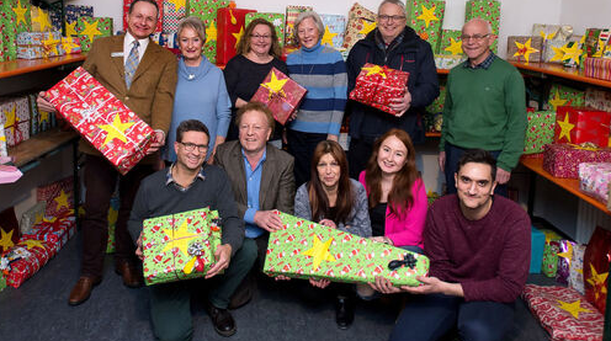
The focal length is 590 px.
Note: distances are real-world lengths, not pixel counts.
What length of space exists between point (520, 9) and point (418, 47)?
1.77m

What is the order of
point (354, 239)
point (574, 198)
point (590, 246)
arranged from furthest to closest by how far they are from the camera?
point (574, 198) → point (590, 246) → point (354, 239)

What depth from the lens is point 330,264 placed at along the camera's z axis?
2750 mm

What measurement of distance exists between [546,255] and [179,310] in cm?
240

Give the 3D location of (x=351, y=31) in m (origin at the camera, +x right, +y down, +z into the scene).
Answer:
(0.35, -1.05, 4.43)

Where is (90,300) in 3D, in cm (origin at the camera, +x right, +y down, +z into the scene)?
(-122, 74, 332)

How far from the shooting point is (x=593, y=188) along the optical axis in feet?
9.76

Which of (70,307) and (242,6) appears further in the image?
(242,6)

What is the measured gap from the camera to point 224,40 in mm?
4240

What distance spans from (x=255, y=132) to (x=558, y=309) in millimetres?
1881

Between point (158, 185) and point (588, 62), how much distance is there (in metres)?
2.50

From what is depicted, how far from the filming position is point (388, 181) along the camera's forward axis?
324 centimetres

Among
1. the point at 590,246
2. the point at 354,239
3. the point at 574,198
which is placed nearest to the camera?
the point at 354,239

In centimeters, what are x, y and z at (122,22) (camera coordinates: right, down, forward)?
(-148, -119, 466)

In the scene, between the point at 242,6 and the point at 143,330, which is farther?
the point at 242,6

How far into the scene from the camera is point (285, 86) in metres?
3.44

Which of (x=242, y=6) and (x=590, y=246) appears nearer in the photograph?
(x=590, y=246)

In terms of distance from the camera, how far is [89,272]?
3.41 meters

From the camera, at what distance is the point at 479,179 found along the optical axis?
8.76ft

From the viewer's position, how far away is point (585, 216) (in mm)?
4061

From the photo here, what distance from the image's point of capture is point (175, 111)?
3.45 meters

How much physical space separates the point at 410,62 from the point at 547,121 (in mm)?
1004

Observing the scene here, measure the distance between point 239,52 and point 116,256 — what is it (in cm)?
151
